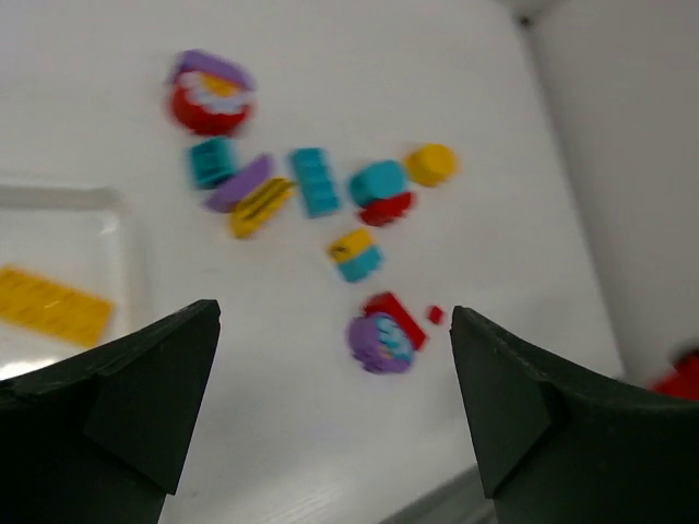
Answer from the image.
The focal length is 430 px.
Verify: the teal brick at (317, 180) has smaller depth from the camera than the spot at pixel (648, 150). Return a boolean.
True
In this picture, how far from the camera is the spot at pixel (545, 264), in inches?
I'd say 25.5 in.
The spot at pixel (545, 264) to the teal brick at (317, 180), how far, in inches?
Straight line: 16.5 in.
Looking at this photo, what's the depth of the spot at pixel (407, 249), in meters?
The spot at pixel (407, 249) sits about 0.478 m away.
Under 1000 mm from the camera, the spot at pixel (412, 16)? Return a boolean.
True
